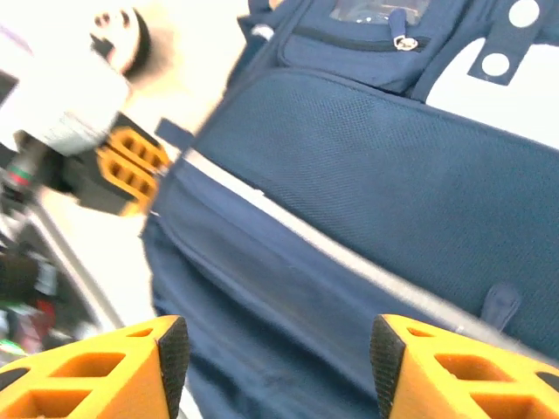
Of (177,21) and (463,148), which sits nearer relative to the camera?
(463,148)

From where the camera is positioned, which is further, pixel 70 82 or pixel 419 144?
pixel 419 144

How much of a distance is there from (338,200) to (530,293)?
0.342 ft

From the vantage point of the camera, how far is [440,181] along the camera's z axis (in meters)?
0.190

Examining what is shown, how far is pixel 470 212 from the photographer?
0.588 feet

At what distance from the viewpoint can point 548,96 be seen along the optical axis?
194 millimetres

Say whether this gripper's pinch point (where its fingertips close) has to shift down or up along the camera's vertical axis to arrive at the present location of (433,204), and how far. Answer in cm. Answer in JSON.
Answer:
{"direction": "up", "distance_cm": 3.5}

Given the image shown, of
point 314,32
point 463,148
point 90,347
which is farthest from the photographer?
point 314,32

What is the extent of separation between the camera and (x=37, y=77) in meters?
0.155

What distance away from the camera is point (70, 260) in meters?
0.425

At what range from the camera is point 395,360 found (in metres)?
0.077

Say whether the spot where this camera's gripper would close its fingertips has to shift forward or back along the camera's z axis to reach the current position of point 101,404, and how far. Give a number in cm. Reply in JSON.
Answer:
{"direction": "back", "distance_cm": 4.0}

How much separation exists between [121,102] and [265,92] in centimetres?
10.3

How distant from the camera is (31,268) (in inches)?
15.80

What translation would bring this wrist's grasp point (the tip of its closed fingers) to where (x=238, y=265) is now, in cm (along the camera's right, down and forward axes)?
(-2.4, 0.1, 11.2)

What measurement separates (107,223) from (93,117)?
11.35 inches

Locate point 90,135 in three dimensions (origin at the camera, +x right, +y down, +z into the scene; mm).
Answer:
(-97, -37, 177)

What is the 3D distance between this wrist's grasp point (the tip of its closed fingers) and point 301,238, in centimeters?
10.9

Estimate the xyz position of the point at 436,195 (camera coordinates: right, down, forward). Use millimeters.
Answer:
(87, -6, 188)

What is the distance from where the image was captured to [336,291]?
19.0cm

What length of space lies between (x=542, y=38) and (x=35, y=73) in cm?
27.8

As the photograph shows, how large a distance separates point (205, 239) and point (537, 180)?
18.2 centimetres

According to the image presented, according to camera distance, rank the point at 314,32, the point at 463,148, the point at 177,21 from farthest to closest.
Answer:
the point at 177,21 > the point at 314,32 > the point at 463,148

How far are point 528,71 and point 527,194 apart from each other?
0.275 ft

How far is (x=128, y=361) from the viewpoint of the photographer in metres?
0.067

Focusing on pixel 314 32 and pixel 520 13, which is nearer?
pixel 520 13

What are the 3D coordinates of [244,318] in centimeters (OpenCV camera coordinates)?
(-1.9, 6.6, 20.6)
